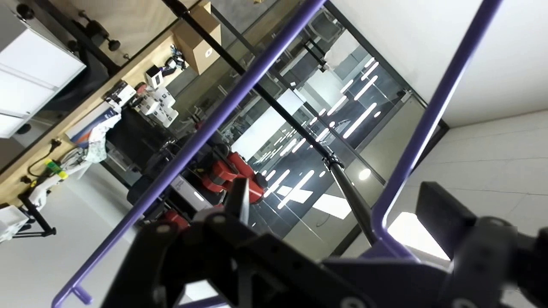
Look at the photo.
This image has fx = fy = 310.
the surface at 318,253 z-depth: 3.5 meters.
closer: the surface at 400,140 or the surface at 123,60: The surface at 123,60.
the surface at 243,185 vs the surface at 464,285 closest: The surface at 464,285.
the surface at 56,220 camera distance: 1.8 meters.
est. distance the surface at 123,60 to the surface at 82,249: 1.6 meters.
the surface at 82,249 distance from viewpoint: 1.8 meters.
